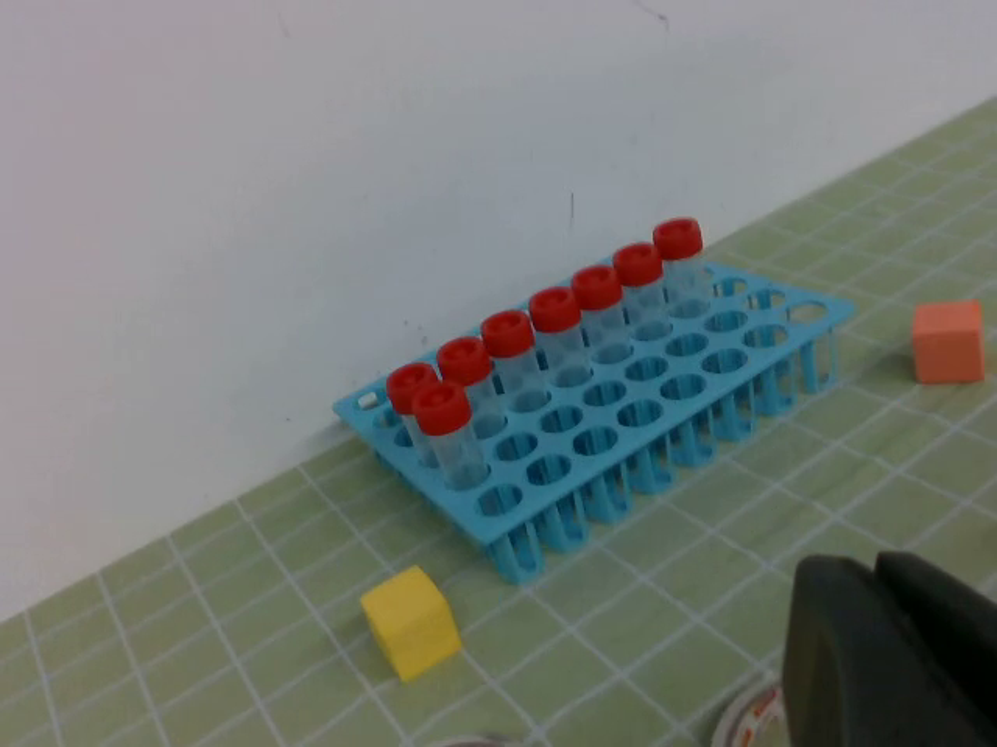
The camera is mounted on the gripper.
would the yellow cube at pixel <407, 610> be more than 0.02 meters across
yes
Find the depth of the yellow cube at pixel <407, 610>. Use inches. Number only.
19.1
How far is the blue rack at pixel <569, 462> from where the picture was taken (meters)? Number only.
0.536
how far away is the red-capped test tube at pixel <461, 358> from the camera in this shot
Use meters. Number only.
0.541
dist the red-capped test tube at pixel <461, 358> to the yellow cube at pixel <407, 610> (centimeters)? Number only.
14.4
